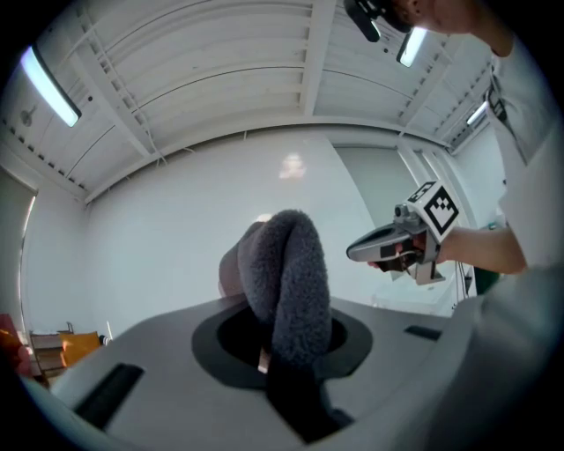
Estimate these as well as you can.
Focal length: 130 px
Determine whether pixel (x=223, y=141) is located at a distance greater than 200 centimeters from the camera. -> Nope
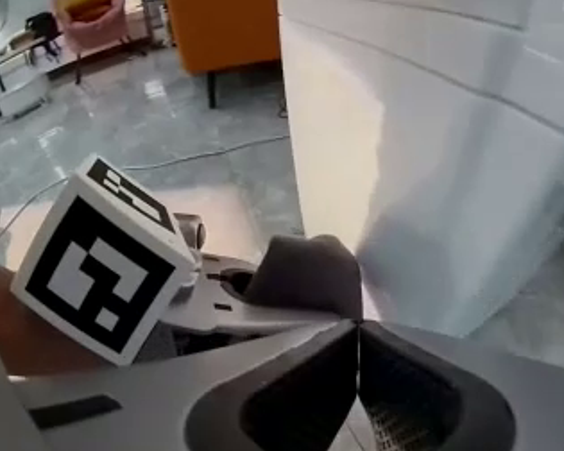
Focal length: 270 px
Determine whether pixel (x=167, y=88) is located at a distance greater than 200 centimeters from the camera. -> Nope
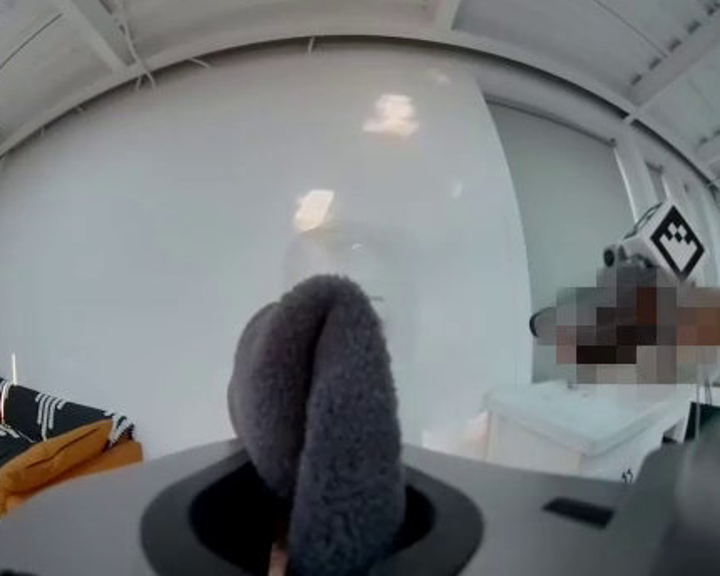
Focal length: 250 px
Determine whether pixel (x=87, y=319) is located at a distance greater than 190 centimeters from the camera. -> Nope
